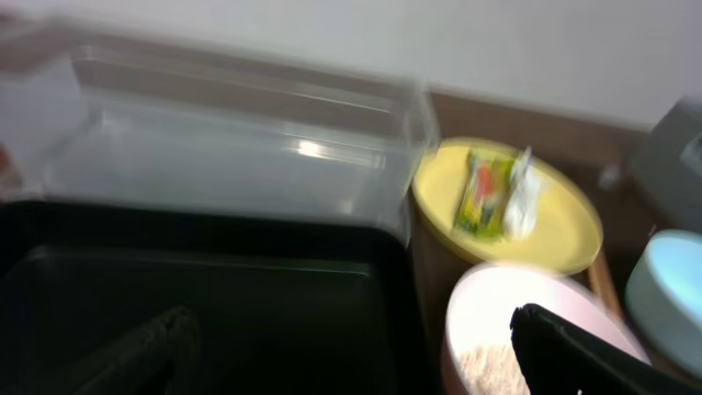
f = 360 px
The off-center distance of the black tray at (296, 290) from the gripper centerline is four centimetres to the left.
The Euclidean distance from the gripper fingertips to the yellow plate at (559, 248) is thirty-one centimetres.
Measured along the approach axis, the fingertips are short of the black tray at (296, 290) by thirteen centimetres.
